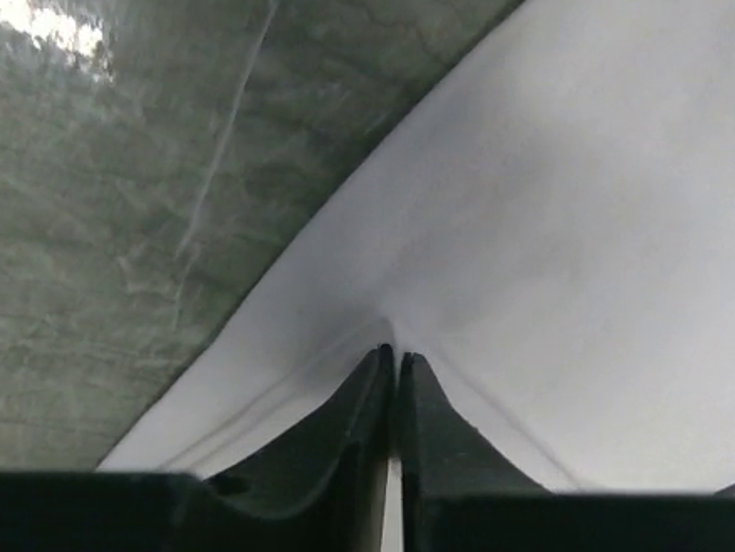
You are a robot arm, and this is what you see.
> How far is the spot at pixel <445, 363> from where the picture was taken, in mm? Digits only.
169
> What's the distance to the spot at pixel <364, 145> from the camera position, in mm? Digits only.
129
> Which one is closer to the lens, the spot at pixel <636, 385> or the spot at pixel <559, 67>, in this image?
spot at pixel <559, 67>
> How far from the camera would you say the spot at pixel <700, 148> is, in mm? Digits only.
144
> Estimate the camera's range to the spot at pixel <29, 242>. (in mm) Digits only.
129
